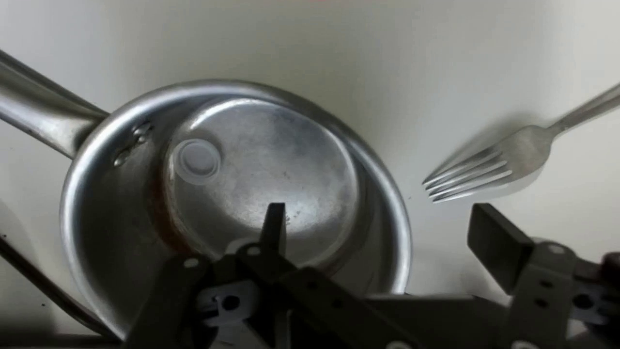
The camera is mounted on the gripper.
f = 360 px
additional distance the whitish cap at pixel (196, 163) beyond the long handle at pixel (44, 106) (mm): 83
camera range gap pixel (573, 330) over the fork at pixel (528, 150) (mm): 55
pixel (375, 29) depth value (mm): 203
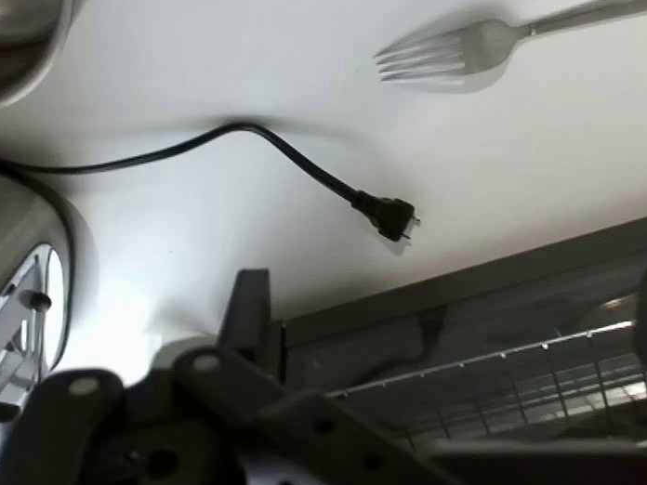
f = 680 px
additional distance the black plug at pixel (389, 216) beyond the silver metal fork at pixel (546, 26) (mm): 64
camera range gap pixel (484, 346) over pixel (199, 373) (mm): 335
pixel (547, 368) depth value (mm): 437
